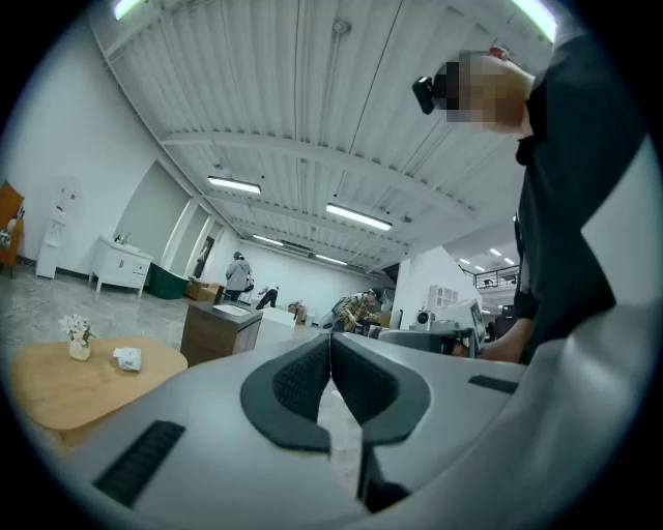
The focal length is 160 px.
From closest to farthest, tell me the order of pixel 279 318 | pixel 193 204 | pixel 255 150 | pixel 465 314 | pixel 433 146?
1. pixel 465 314
2. pixel 433 146
3. pixel 255 150
4. pixel 279 318
5. pixel 193 204

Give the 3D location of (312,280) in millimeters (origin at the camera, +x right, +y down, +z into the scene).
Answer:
(-575, 651, 5308)

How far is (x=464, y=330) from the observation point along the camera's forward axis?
0.483 ft

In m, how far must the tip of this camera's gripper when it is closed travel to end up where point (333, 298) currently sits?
5.296

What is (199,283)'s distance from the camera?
134.94 inches

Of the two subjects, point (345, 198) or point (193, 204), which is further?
point (193, 204)

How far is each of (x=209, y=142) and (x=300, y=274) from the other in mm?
4353

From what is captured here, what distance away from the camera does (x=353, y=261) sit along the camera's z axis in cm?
514.6

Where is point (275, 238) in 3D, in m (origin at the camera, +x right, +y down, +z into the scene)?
(-1.824, -0.760, 5.101)

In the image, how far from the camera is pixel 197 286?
10.950 feet

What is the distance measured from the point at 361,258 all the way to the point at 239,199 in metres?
3.935

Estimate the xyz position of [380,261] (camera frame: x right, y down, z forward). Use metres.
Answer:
(1.641, 0.010, 4.840)

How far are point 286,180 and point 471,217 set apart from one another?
3159 mm

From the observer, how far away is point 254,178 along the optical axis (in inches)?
104.66

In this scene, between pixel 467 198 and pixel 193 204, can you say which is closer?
pixel 467 198

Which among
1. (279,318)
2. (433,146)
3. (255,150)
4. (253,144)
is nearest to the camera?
(433,146)

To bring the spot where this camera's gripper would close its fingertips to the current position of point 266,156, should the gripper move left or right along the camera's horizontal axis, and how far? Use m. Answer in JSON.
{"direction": "left", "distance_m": 0.978}

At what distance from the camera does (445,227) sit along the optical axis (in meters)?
2.552

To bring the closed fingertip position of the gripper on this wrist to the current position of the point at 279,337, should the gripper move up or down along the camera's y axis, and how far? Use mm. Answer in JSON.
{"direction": "down", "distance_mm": 1237}

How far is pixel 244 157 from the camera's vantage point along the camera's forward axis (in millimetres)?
2151

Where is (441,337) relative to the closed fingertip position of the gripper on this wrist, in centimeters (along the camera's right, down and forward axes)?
(12.2, 3.6, 3.7)

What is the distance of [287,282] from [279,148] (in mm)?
4187

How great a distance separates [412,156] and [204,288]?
4963 millimetres

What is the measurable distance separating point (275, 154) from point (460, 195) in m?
2.808

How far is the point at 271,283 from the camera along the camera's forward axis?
511.5 centimetres

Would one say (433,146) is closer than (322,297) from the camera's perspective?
Yes

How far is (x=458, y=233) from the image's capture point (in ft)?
7.523
